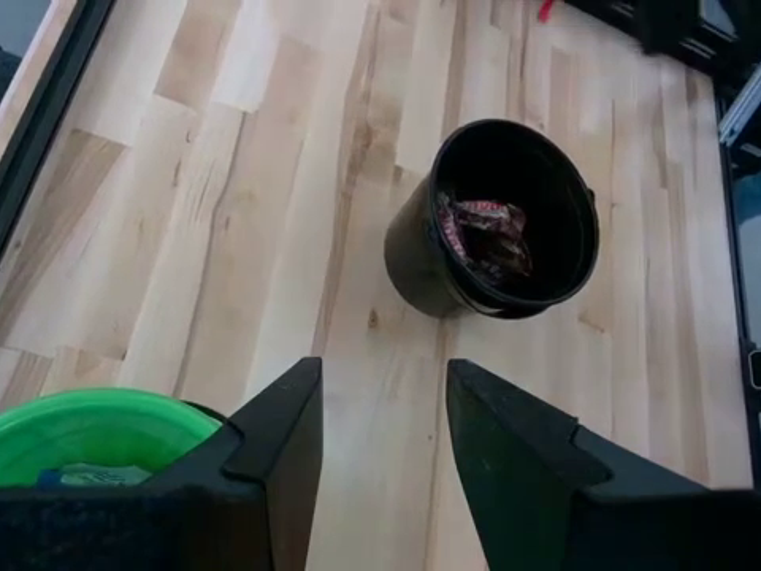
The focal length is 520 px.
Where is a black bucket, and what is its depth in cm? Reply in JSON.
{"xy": [500, 165], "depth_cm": 42.8}
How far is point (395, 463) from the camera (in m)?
0.406
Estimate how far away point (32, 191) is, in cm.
36.9
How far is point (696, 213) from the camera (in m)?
0.624
